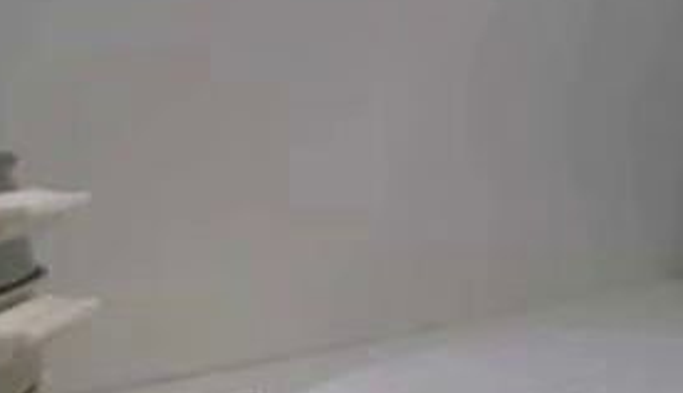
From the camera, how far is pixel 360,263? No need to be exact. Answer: around 78 cm
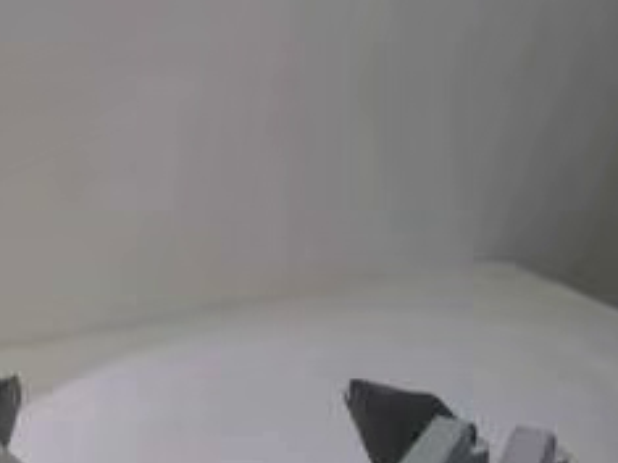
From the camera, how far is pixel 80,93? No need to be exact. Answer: around 73 cm
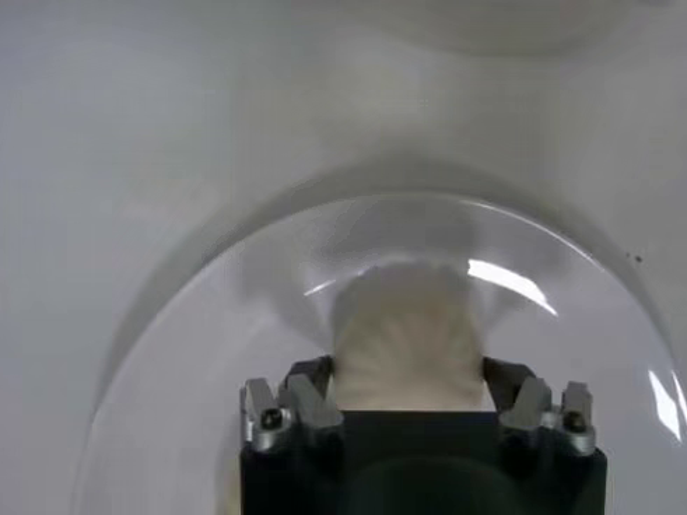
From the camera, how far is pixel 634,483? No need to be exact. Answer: around 24 cm
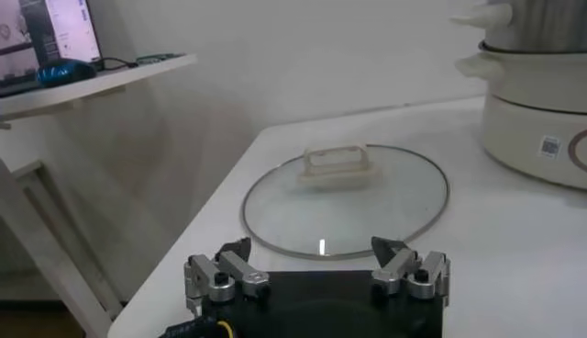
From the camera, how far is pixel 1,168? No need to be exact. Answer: around 74 cm
